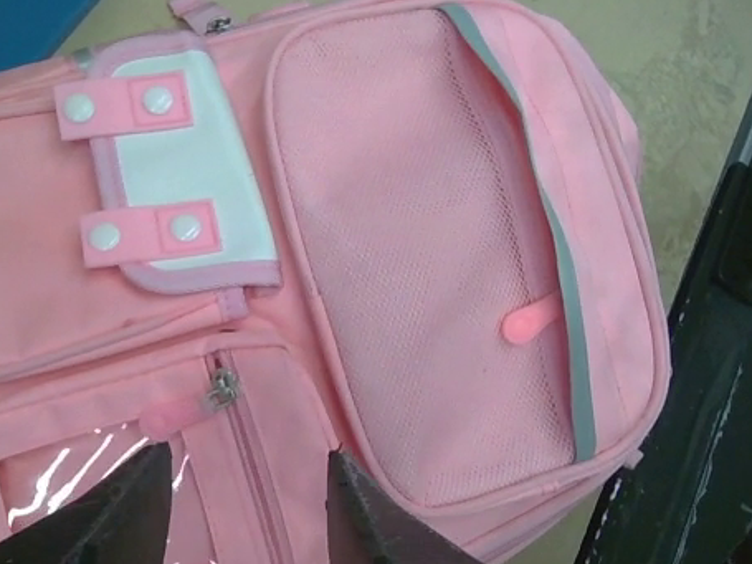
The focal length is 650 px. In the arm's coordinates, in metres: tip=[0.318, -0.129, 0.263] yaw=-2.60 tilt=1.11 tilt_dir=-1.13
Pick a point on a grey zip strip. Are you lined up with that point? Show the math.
Grey zip strip: at (582, 411)
Spot straight below the gripper: (200, 492)
Error right in the image ~ 0.153 m
Error up in the image ~ 0.034 m
Image right, in the arm's axes = (cos(yaw), sin(yaw)) = (cos(-2.60), sin(-2.60)) = (-0.857, -0.516)
Image up, in the arm's axes = (-sin(yaw), cos(yaw)) = (0.516, -0.857)
Move = error right * image right + error up * image up = 0.153 * (-0.857, -0.516) + 0.034 * (0.516, -0.857) = (-0.114, -0.108) m
Target = tip + move = (0.318, -0.129) + (-0.114, -0.108) = (0.204, -0.237) m
Length of the move = sqrt((-0.114)**2 + (-0.108)**2) = 0.157 m
Lined up (within 0.02 m)? 0.157 >= 0.02, so no
